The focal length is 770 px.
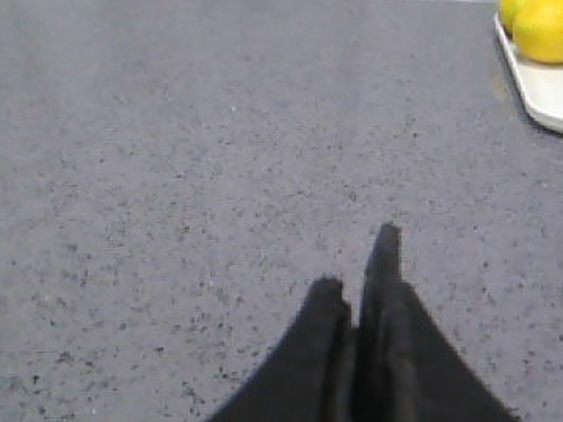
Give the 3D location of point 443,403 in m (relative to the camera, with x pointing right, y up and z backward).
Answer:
(0.017, -0.021, -0.083)

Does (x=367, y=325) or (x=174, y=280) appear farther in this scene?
(x=174, y=280)

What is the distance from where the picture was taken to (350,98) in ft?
1.719

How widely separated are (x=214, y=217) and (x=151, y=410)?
0.130 m

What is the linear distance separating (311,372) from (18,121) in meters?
0.444

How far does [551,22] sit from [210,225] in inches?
13.02

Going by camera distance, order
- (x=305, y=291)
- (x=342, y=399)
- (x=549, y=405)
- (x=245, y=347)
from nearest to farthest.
1. (x=342, y=399)
2. (x=549, y=405)
3. (x=245, y=347)
4. (x=305, y=291)

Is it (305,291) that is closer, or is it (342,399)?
(342,399)

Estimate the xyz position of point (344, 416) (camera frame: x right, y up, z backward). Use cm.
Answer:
(0.8, -2.5, -9.7)

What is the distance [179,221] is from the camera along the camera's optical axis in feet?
1.252

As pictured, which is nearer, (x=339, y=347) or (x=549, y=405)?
(x=339, y=347)

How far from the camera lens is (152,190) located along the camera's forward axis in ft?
1.350

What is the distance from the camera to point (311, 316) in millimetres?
110

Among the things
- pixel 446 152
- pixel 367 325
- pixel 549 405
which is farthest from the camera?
pixel 446 152

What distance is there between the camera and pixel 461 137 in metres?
0.460

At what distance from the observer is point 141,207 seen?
1.296 ft

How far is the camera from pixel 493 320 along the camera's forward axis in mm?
304

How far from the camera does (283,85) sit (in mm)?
548

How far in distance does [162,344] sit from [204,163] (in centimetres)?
15.6

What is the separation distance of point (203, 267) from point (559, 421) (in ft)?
0.534

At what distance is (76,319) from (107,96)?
0.249 meters

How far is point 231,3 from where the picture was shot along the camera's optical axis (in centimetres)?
75.1

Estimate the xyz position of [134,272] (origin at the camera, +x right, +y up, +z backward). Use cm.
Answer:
(-6.3, -2.6, -34.5)
